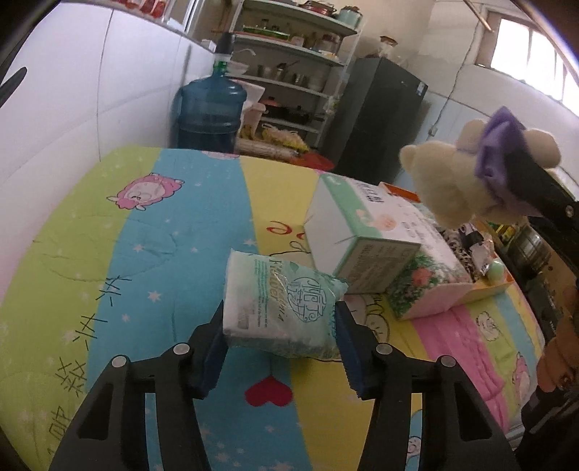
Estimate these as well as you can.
Q: In terms of depth, which comes first from the camera: the floral pink box seen at [427, 286] or the cartoon-print bedsheet seen at [163, 232]?
A. the cartoon-print bedsheet
B. the floral pink box
A: B
Q: Is the black fridge seen at [380, 116] or is the green-and-white tissue box seen at [358, 236] the farther one from the camera?
A. the green-and-white tissue box
B. the black fridge
A: B
Q: Estimate the distance from the camera to the pale green soft tissue pack seen at [280, 303].
A. 11 centimetres
B. 15 centimetres
A: A
Q: At what distance from the camera does the spot at pixel [430, 114] appear?
A. 227 centimetres
B. 334 centimetres
C. 104 centimetres
D. 154 centimetres
A: D
Q: The spot at pixel [115, 243] and the spot at pixel [254, 337]: which one is nearer to the camera?
A. the spot at pixel [115, 243]
B. the spot at pixel [254, 337]
A: B
Q: Which one is farther, camera-wise: the spot at pixel [214, 415] or the spot at pixel [367, 236]?
A. the spot at pixel [214, 415]
B. the spot at pixel [367, 236]
A: B
Q: I'm trying to tell which is farther from the camera, the spot at pixel [282, 65] or the spot at pixel [450, 325].
A. the spot at pixel [450, 325]
B. the spot at pixel [282, 65]
A: B
